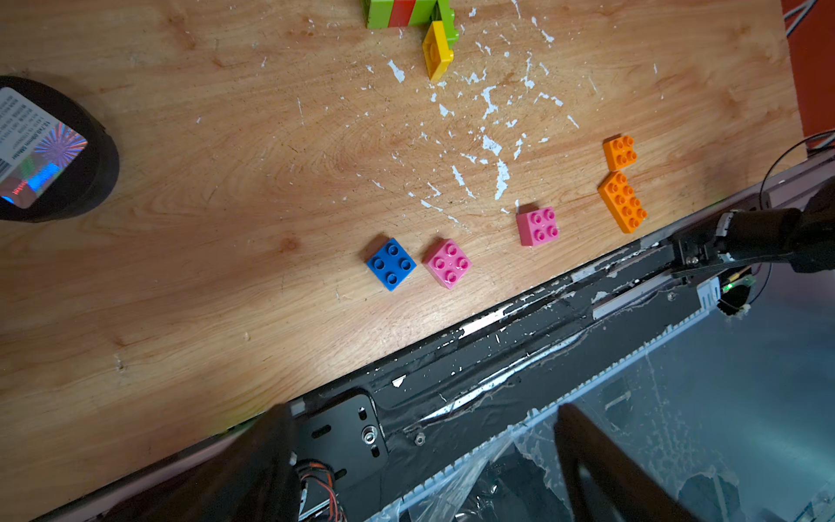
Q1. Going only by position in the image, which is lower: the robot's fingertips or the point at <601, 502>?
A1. the point at <601, 502>

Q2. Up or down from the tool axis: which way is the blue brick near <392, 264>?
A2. down

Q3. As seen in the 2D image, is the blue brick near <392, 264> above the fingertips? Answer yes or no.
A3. yes

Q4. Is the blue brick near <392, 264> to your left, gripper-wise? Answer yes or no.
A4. yes

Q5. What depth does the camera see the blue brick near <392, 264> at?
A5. 10.0 inches

